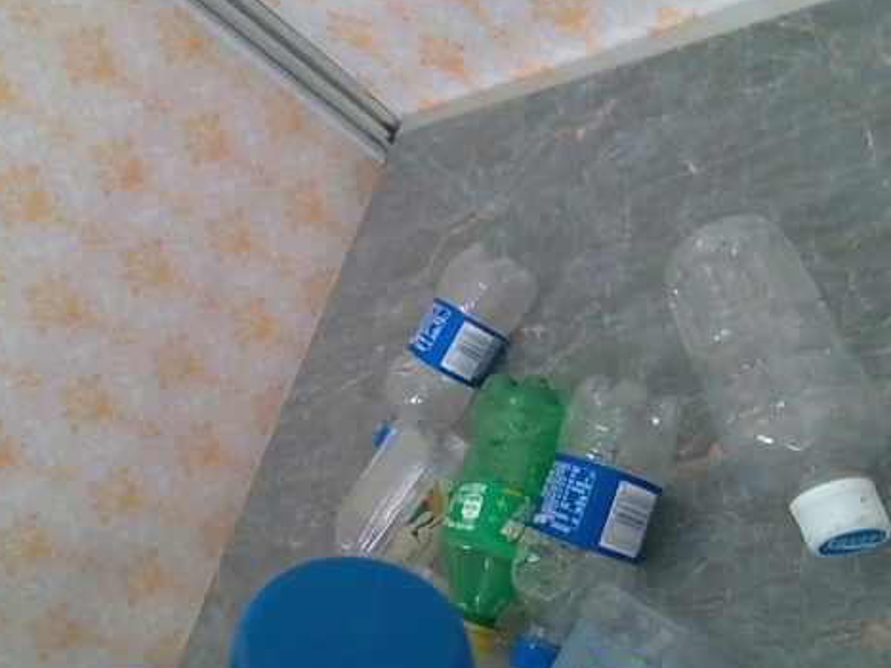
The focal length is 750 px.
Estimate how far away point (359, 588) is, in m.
0.100
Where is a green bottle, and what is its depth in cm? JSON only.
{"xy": [518, 417], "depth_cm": 42.1}
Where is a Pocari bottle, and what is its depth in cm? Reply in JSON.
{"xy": [483, 296], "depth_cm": 49.3}
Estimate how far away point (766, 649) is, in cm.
32.7
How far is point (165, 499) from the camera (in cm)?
75.4
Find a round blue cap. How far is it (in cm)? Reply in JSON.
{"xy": [353, 663], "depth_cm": 8.9}
